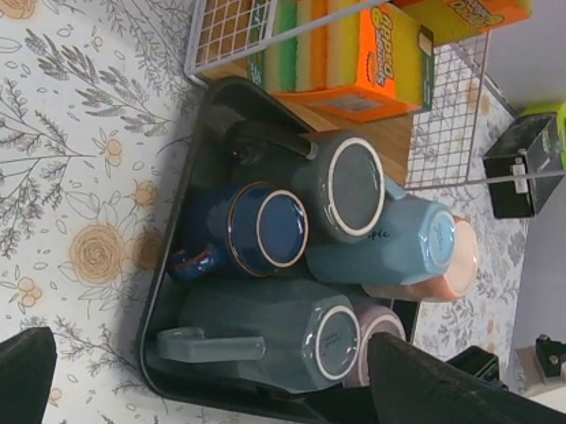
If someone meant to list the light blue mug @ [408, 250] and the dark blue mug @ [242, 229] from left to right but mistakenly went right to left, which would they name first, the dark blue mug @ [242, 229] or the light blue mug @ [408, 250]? The light blue mug.
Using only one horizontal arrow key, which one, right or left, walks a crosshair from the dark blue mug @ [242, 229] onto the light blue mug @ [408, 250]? Right.
